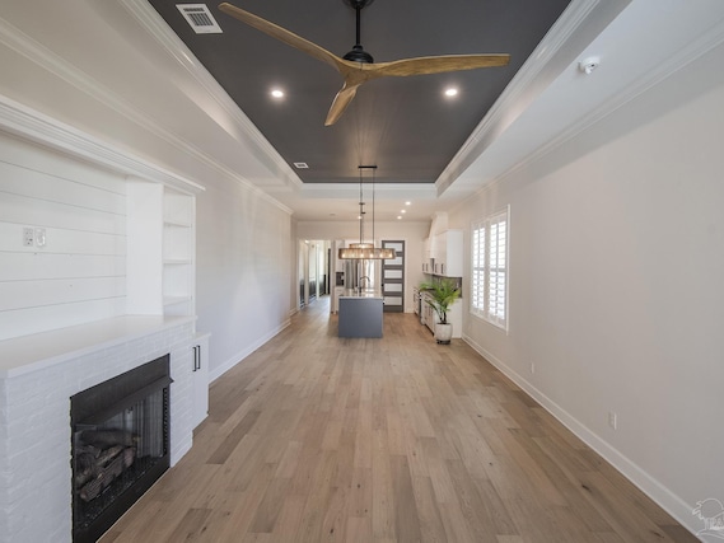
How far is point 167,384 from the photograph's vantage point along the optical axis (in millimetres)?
2610

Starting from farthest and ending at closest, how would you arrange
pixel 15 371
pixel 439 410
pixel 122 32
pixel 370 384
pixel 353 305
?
1. pixel 353 305
2. pixel 370 384
3. pixel 439 410
4. pixel 122 32
5. pixel 15 371

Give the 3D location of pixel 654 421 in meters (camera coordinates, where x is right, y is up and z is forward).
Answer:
(1.86, -0.96, 2.37)

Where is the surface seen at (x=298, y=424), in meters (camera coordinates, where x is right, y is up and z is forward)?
(-0.59, -1.42, 3.42)

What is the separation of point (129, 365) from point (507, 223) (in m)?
4.52

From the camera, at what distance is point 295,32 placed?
2.46m

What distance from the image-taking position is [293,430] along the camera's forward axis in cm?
328

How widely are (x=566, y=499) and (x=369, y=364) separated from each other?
11.0 feet

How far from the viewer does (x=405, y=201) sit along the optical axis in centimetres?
731

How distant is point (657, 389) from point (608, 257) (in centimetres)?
98

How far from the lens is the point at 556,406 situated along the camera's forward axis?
3.60 meters

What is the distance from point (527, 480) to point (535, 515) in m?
0.38

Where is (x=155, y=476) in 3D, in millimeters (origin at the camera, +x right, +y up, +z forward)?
(-1396, -1386, 2485)

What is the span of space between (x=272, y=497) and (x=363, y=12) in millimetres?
3066

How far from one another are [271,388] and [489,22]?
404cm

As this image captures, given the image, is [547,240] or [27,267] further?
[547,240]

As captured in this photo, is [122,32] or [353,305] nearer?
[122,32]

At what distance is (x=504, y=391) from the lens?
4.35 meters

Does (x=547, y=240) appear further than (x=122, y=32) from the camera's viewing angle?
Yes

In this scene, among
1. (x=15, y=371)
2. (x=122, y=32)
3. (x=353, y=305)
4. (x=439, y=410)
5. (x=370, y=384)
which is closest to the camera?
(x=15, y=371)

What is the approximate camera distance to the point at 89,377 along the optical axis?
193cm

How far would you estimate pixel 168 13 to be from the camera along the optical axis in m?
2.21

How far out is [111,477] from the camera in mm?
2152
